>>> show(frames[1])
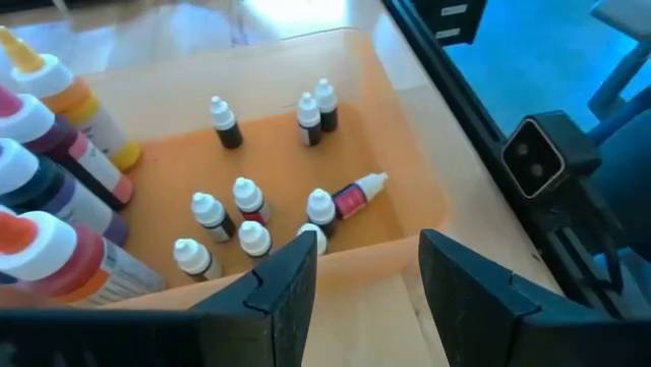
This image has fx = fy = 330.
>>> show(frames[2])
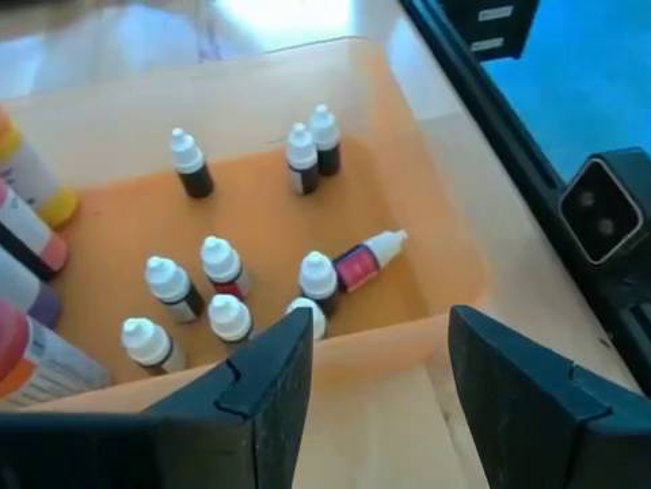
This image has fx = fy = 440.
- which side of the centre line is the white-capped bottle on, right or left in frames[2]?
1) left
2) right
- 1) left
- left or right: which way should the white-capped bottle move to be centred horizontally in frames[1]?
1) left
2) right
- 2) right
